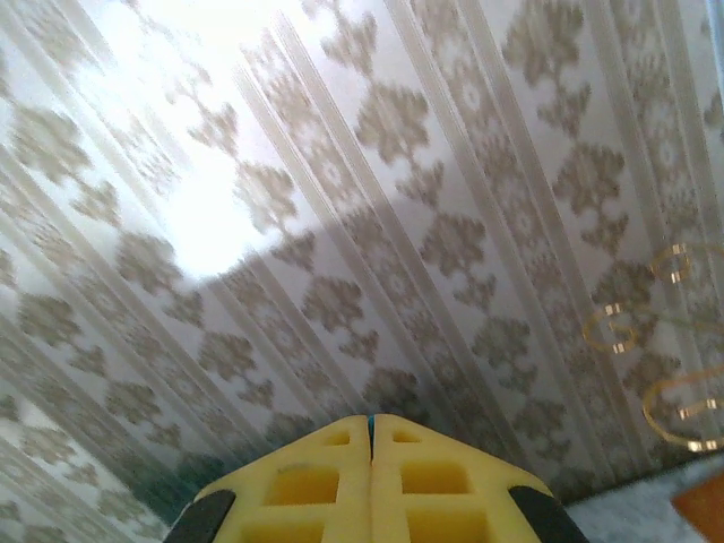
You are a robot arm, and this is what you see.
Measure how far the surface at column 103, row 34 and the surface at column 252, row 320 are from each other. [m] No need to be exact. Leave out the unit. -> 0.29
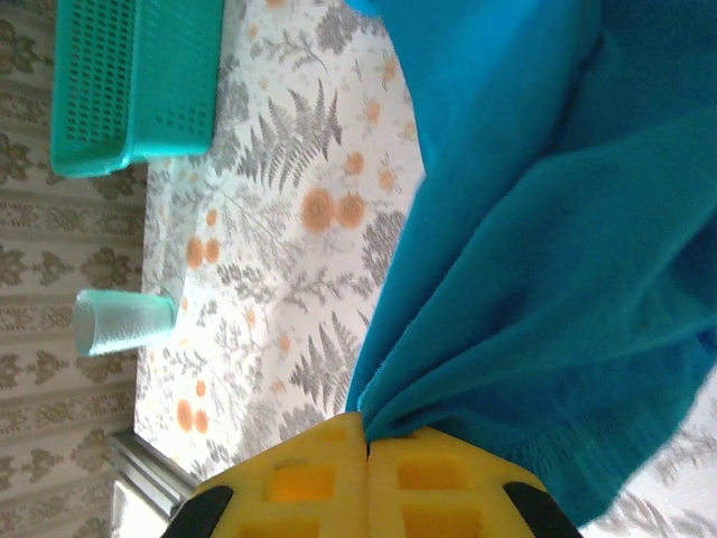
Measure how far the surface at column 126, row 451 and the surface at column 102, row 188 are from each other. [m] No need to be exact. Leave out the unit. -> 0.39
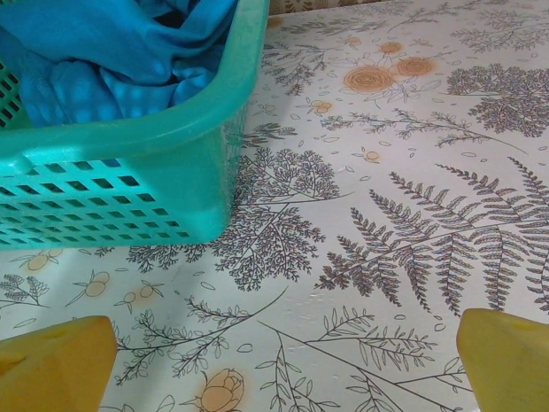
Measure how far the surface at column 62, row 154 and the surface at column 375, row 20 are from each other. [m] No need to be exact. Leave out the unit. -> 0.35
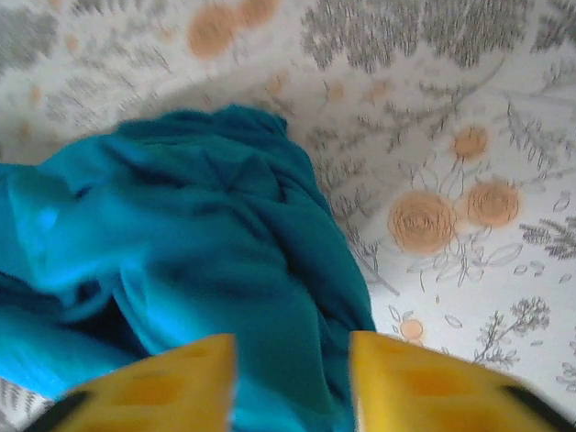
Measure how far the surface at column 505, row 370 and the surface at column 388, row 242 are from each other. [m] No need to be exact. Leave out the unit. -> 0.09
